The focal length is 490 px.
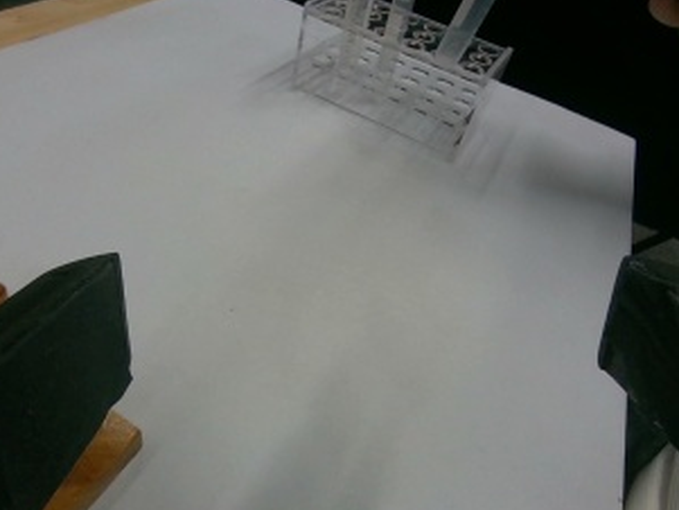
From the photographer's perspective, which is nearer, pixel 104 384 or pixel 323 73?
pixel 104 384

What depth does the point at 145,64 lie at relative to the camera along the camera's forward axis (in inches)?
16.10

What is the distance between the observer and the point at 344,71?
1.413 feet

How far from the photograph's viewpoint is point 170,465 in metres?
0.19

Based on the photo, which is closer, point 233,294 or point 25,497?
point 25,497

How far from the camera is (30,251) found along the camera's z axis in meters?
0.25

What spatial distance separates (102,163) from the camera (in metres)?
0.31

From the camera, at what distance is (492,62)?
39.3cm

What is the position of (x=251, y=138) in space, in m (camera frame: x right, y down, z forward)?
(-0.066, -0.087, 0.365)

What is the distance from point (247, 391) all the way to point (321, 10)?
325 millimetres

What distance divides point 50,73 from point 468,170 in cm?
33.6

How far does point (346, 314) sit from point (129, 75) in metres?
0.28

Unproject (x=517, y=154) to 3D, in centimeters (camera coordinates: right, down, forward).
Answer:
(15.5, -8.7, 43.3)

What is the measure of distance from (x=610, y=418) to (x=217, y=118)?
323mm

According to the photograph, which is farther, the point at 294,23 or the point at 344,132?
the point at 294,23

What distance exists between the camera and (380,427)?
22.5cm

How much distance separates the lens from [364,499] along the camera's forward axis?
0.659 feet
